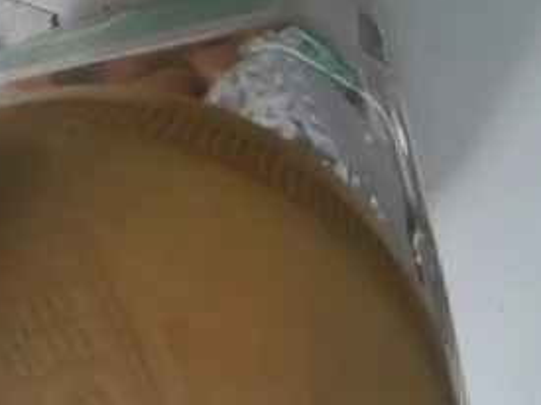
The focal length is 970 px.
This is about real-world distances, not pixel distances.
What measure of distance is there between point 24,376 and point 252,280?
0.03 m

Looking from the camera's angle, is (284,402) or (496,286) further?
(496,286)

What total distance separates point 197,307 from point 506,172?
0.603 ft

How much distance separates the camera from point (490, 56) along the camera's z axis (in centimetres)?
26.6

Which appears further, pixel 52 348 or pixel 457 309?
pixel 457 309

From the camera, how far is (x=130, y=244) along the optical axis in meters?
0.10

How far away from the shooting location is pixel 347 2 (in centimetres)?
26.0

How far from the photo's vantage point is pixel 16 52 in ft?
0.83

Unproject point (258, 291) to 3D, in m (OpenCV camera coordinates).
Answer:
(-0.001, 0.010, 0.107)

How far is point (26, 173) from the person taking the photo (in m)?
0.10

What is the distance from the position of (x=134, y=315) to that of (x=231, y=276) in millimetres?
12

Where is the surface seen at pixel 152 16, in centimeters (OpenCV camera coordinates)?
(-3.0, -4.7, 24.2)

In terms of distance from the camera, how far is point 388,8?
10.29 inches

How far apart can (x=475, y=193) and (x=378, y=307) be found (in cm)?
17.4

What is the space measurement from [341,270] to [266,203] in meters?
0.01

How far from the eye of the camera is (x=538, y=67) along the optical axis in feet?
0.88

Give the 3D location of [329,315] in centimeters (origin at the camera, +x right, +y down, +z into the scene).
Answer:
(0.6, 1.3, 10.8)

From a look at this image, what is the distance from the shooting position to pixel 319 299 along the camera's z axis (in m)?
0.11

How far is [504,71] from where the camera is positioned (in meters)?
0.27

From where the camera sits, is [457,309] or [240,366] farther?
[457,309]
